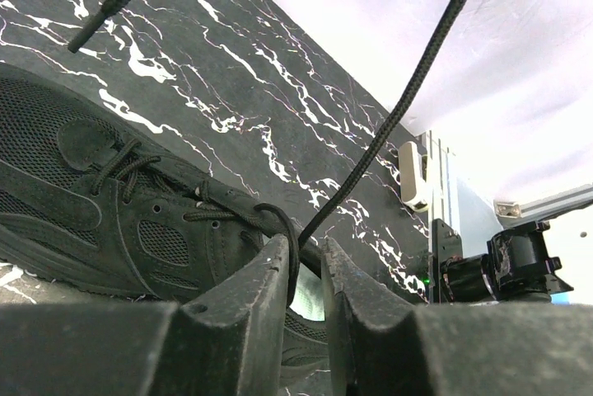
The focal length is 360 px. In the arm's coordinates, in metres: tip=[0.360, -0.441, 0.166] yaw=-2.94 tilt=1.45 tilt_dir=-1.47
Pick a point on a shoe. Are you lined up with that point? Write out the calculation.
Shoe: at (93, 209)
Where the gripper would land if lowered vertically: (167, 310)
Error right in the picture ≈ -0.070 m
Error up in the picture ≈ 0.024 m
Picture right, in the arm's axes = (cos(yaw), sin(yaw)) = (cos(-2.94), sin(-2.94)) = (-0.980, -0.200)
Picture up, in the arm's axes = (-sin(yaw), cos(yaw)) = (0.200, -0.980)
Move = error right × picture right + error up × picture up = -0.070 × (-0.980, -0.200) + 0.024 × (0.200, -0.980) = (0.073, -0.010) m
Goal = tip + move = (0.360, -0.441) + (0.073, -0.010) = (0.433, -0.451) m
Distance to move = √(0.073² + (-0.010)²) = 0.074 m
Lined up (within 0.02 m)? 0.074 ≥ 0.02, so no
